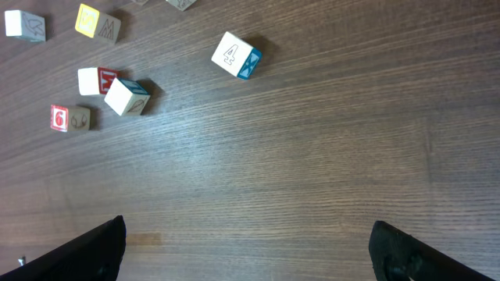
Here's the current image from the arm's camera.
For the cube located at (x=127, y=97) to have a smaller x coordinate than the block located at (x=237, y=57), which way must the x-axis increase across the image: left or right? right
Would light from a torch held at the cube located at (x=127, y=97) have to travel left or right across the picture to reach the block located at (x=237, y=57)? right
